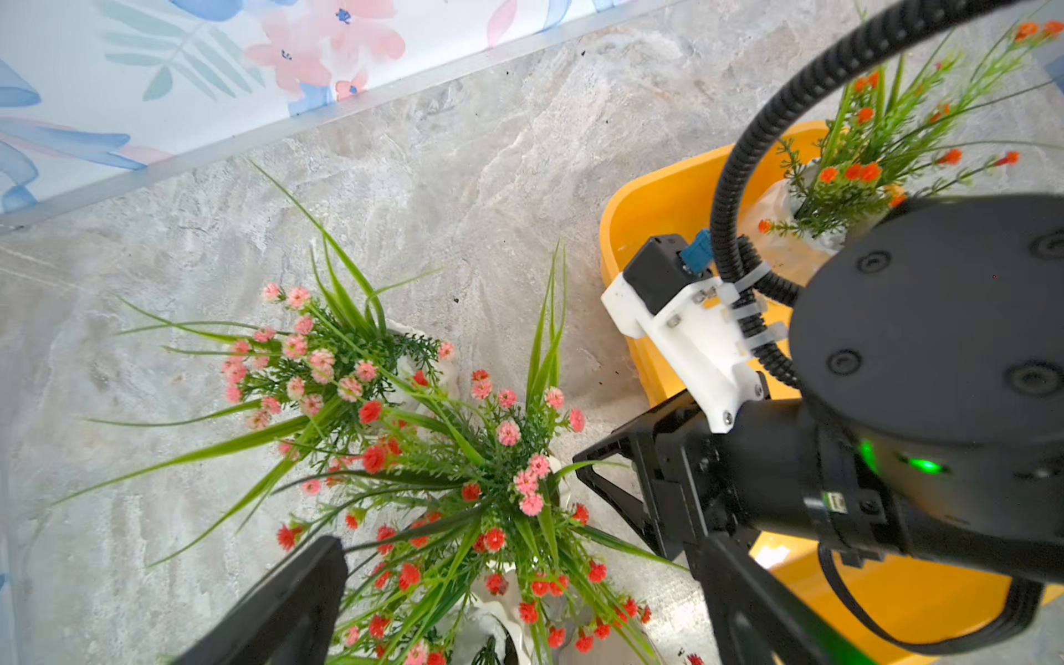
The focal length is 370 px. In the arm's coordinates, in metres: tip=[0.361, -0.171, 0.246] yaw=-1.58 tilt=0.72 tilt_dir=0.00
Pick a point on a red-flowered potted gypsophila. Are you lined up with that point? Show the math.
Red-flowered potted gypsophila: pixel (892, 155)
Spot straight below the gripper: (525, 500)
Offset right in the image: about 0.228 m
Offset up in the image: about 0.185 m
Image right, in the arm's axes = (cos(yaw), sin(yaw)) = (cos(-1.58), sin(-1.58)) = (-0.009, -1.000)
Image up, in the arm's axes = (-sin(yaw), cos(yaw)) = (1.000, -0.009)
Move = offset right * image right + offset up * image up = 0.228 * (-0.009, -1.000) + 0.185 * (1.000, -0.009) = (0.183, -0.230) m
Goal = tip + move = (0.361, -0.171) + (0.183, -0.230) = (0.544, -0.401) m
Length of the move = sqrt(0.183^2 + (-0.230)^2) = 0.294 m
Lined up (within 0.02 m)? 0.294 >= 0.02, so no
